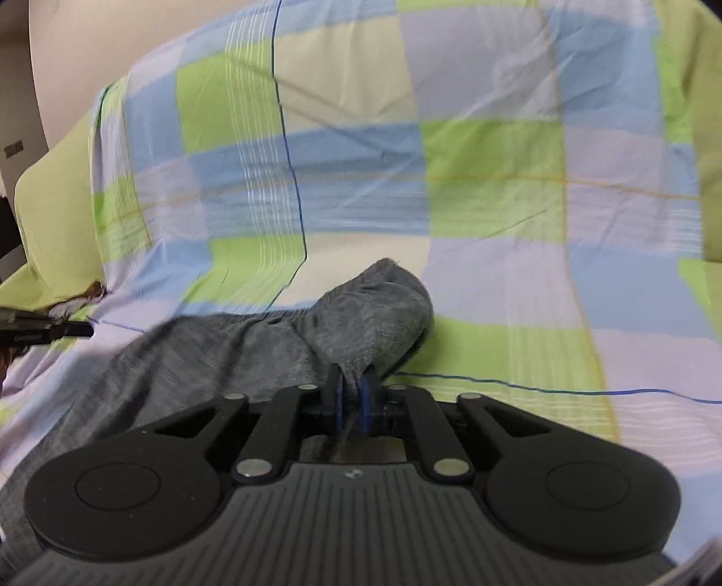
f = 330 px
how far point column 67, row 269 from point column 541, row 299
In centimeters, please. approx 103.4 cm
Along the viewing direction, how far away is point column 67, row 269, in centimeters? Around 68.7 cm.
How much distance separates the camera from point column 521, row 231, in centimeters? Maybe 35.1 cm.
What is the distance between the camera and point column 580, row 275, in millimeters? Roughly 293 mm from the viewpoint.
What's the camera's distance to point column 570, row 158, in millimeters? 300 mm from the camera.
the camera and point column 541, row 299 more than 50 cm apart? No
